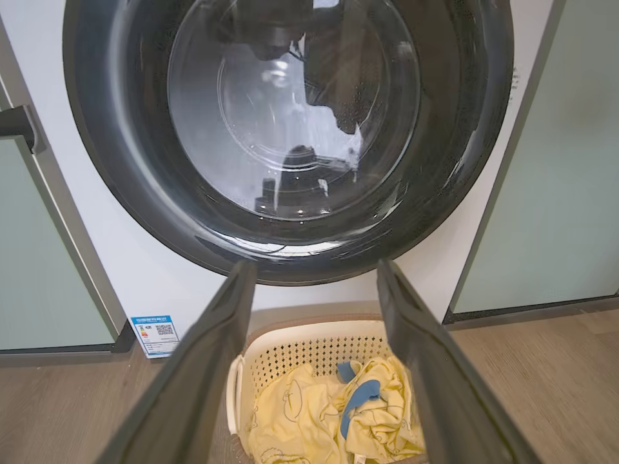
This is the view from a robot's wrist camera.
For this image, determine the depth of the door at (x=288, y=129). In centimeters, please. roughly 41.9 cm
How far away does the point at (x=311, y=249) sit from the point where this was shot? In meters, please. roughly 0.465 m
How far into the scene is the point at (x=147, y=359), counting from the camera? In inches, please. roughly 26.2 in
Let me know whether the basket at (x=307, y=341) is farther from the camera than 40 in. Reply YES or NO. NO
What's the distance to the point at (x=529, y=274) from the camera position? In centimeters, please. roughly 60.5 cm
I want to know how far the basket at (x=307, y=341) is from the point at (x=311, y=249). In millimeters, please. roughly 195 mm
